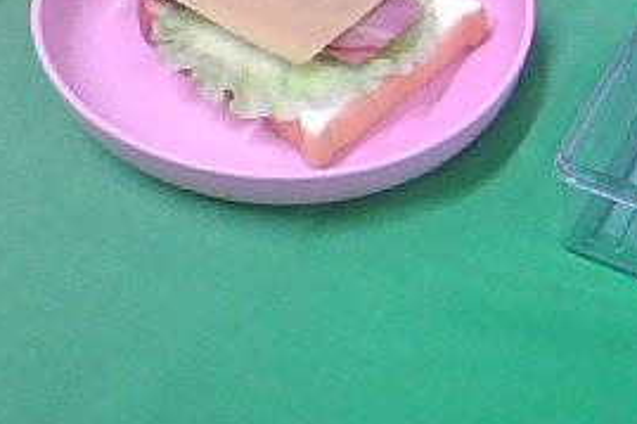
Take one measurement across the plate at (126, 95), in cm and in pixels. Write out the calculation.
Actual size ~ 20.0 cm
Edge pixels: (31, 29), (531, 29)
Size in the image = 531 - 31 = 500 px
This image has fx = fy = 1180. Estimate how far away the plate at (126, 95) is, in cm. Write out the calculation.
Depth = focal length * actual size / size in the image = 1180 * 20.0 / 500 = 47.2 cm
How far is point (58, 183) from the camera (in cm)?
46.7
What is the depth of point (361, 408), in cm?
41.4
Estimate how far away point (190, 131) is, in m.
0.480
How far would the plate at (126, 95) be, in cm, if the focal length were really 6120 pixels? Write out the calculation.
Depth = focal length * actual size / size in the image = 6120 * 20.0 / 500 = 244.8 cm
